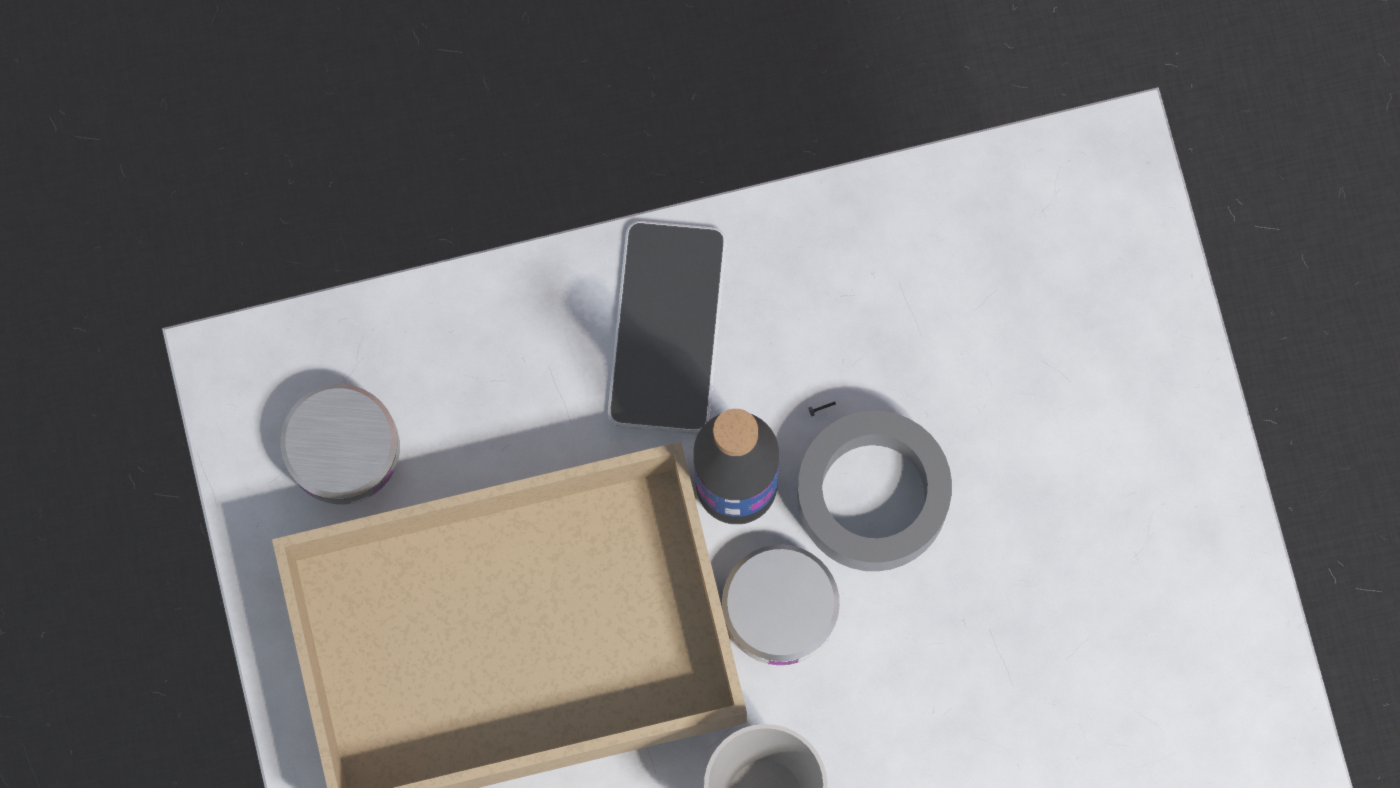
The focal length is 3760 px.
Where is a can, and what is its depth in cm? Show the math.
Position in the image: (780, 604)
Opposite edges: (767, 546), (794, 663)
Apparent size = √((794 − 767)² + (663 − 546)²) = 120 px
True size ≈ 8.7 cm
Depth = focal length × true size ÷ apparent size = 3760 × 8.7 ÷ 120 = 272.6 cm
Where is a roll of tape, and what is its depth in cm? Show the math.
Position in the image: (895, 439)
Opposite edges: (869, 570), (880, 411)
Apparent size = √((880 − 869)² + (570 − 411)²) = 159 px
True size ≈ 11.6 cm
Depth = focal length × true size ÷ apparent size = 3760 × 11.6 ÷ 159 = 274.3 cm
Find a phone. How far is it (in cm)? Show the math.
Position in the image: (667, 327)
Opposite edges: (657, 429), (677, 224)
Apparent size = √((677 − 657)² + (429 − 224)²) = 206 px
True size ≈ 15.5 cm
Depth = focal length × true size ÷ apparent size = 3760 × 15.5 ÷ 206 = 282.9 cm
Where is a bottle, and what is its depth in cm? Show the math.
Position in the image: (736, 467)
Opposite edges: (694, 466), (778, 466)
Apparent size = 778 − 694 = 84 px
True size ≈ 5.8 cm
Depth = focal length × true size ÷ apparent size = 3760 × 5.8 ÷ 84 = 259.6 cm
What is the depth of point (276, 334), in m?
2.781
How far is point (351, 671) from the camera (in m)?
2.732
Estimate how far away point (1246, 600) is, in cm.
273.6
